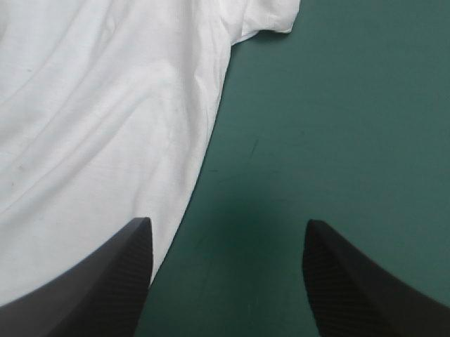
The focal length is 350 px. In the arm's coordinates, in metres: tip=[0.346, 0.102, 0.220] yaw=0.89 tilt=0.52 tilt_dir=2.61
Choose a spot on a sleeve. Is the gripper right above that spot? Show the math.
Sleeve: pixel (244, 17)
Where the gripper would land: (240, 223)
Error right in the image ≈ 0.002 m
Error up in the image ≈ 0.148 m
Image right, in the arm's axes = (cos(yaw), sin(yaw)) = (cos(0.89), sin(0.89)) = (0.629, 0.777)
Image up, in the arm's axes = (-sin(yaw), cos(yaw)) = (-0.777, 0.629)
Move = error right × image right + error up × image up = 0.002 × (0.629, 0.777) + 0.148 × (-0.777, 0.629) = (-0.114, 0.095) m
Target = tip + move = (0.346, 0.102) + (-0.114, 0.095) = (0.232, 0.197) m
Distance to move = √((-0.114)² + 0.095²) = 0.148 m
Lined up (within 0.02 m)? 0.148 ≥ 0.02, so no
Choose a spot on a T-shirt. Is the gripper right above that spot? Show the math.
T-shirt: pixel (111, 83)
Where the gripper would land: (240, 223)
Error right in the image ≈ -0.098 m
Error up in the image ≈ 0.103 m
Image right, in the arm's axes = (cos(yaw), sin(yaw)) = (cos(0.89), sin(0.89)) = (0.629, 0.777)
Image up, in the arm's axes = (-sin(yaw), cos(yaw)) = (-0.777, 0.629)
Move = error right × image right + error up × image up = -0.098 × (0.629, 0.777) + 0.103 × (-0.777, 0.629) = (-0.142, -0.011) m
Target = tip + move = (0.346, 0.102) + (-0.142, -0.011) = (0.204, 0.091) m
Distance to move = √((-0.142)² + (-0.011)²) = 0.142 m
Lined up (within 0.02 m)? 0.142 ≥ 0.02, so no
